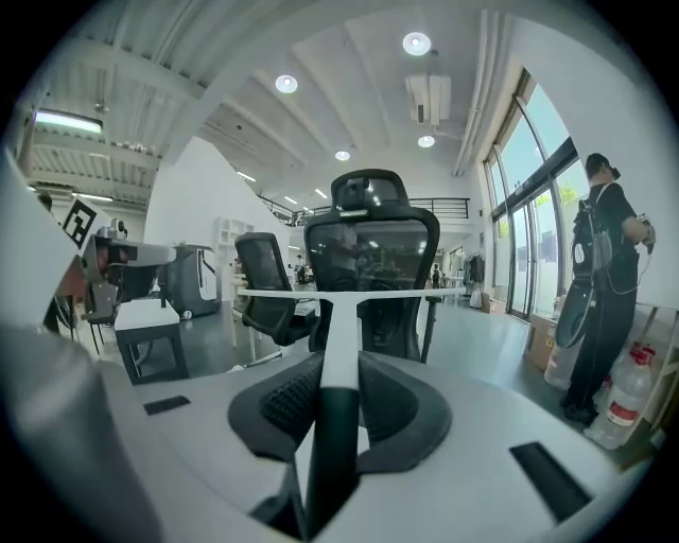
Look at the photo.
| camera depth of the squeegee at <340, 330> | 0.11 meters |
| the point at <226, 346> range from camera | 1.34 meters |
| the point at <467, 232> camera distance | 4.54 meters |
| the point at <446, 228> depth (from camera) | 4.82 meters |
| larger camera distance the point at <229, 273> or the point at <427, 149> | the point at <427, 149> |
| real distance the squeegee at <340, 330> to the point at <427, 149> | 6.94 meters |
